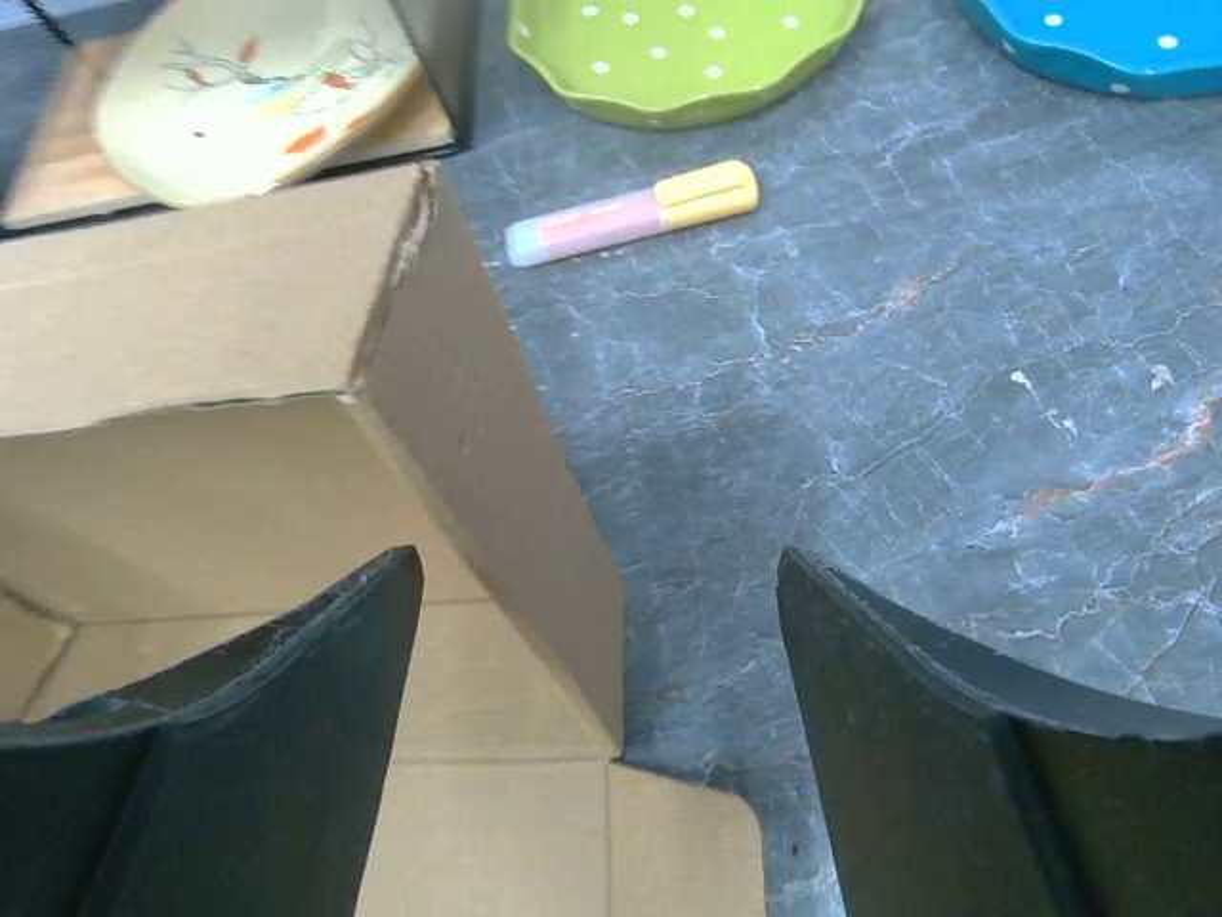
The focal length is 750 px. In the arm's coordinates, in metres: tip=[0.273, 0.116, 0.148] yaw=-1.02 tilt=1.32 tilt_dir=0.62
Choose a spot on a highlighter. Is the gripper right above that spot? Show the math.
Highlighter: pixel (715, 191)
Going straight down, the gripper lands at: (687, 675)
Gap right in the image ≈ 0.025 m
Gap up in the image ≈ 0.204 m
Image right, in the arm's axes = (cos(yaw), sin(yaw)) = (cos(-1.02), sin(-1.02)) = (0.523, -0.852)
Image up, in the arm's axes = (-sin(yaw), cos(yaw)) = (0.852, 0.523)
Move = gap right × image right + gap up × image up = 0.025 × (0.523, -0.852) + 0.204 × (0.852, 0.523) = (0.187, 0.085) m
Goal = tip + move = (0.273, 0.116) + (0.187, 0.085) = (0.460, 0.201) m
Length of the move = √(0.187² + 0.085²) = 0.205 m
Lined up (within 0.02 m)? 0.205 ≥ 0.02, so no
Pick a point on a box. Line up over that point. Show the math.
Box: pixel (270, 390)
Going straight down, the gripper lands at: (687, 675)
Gap right in the image ≈ -0.041 m
Gap up in the image ≈ 0.016 m
Image right, in the arm's axes = (cos(yaw), sin(yaw)) = (cos(-1.02), sin(-1.02)) = (0.523, -0.852)
Image up, in the arm's axes = (-sin(yaw), cos(yaw)) = (0.852, 0.523)
Move = gap right × image right + gap up × image up = -0.041 × (0.523, -0.852) + 0.016 × (0.852, 0.523) = (-0.008, 0.043) m
Goal = tip + move = (0.273, 0.116) + (-0.008, 0.043) = (0.265, 0.159) m
Length of the move = √((-0.008)² + 0.043²) = 0.044 m
Lined up already (within 0.02 m)? 0.044 ≥ 0.02, so no
